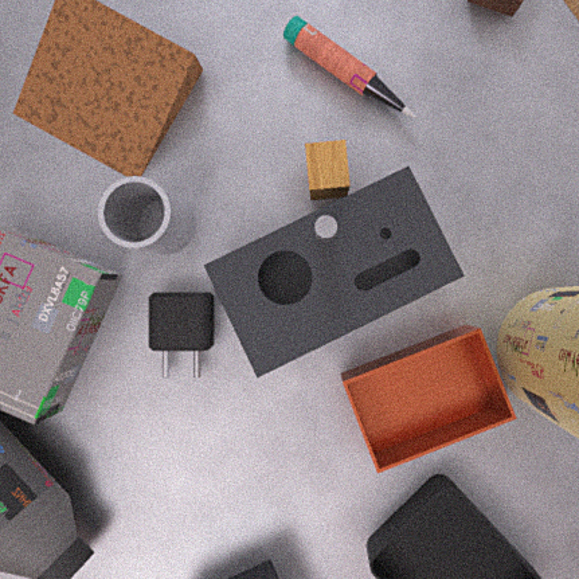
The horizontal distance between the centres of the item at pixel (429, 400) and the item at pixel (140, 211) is 19.1 centimetres.
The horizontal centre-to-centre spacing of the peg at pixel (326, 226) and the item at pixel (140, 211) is 10.2 centimetres.
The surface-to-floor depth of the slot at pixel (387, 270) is 1.7 centimetres.
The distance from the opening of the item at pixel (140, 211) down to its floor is 5.5 centimetres.
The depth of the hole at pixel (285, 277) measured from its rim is 2.9 centimetres.
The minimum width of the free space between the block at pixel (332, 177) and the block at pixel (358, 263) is 0.6 centimetres.
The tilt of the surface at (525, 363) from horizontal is 89°.
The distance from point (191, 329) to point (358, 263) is 10.8 centimetres.
